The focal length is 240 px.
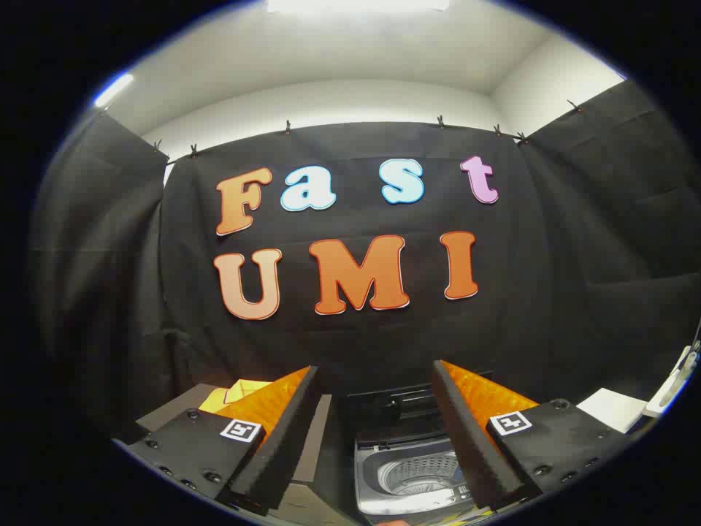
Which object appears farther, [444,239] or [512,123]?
[512,123]

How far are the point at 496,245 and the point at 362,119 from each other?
1046 millimetres

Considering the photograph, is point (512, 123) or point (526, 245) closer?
point (526, 245)

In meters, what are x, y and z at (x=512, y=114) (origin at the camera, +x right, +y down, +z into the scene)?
(1.208, -1.358, 1.101)

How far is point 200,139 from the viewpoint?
1056 mm

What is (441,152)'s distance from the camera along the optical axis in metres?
1.014

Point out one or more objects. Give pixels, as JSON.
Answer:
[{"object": "brown desk", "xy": [172, 410]}, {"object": "small grey toy washing machine", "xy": [412, 467]}]

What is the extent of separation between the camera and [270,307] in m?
0.877

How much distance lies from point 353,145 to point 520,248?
1007 mm

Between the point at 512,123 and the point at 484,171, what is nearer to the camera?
the point at 484,171

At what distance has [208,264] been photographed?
0.899 meters

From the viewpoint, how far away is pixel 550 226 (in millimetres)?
932

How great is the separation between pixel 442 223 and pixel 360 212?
0.356m

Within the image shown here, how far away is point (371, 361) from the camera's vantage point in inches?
33.93

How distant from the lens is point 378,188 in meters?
0.962

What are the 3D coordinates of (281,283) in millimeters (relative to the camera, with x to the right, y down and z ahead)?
(-270, 88, 886)

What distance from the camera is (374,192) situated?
959 millimetres

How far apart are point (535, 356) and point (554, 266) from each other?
1.892 feet
